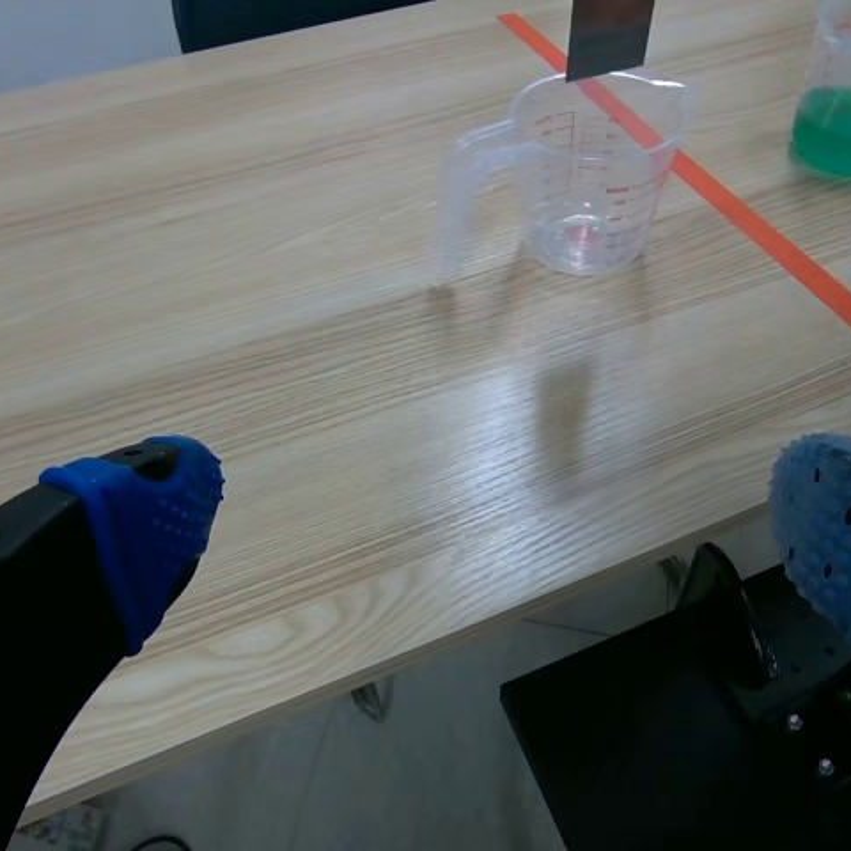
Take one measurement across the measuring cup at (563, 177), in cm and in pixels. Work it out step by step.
Real span: about 10.9 cm
Opposite edges: (560, 75), (566, 271)
Span in the image = sqrt((566 - 560)^2 + (271 - 75)^2) = 196 px
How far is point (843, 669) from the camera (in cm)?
50.6
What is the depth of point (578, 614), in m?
1.052
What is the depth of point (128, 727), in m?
0.265
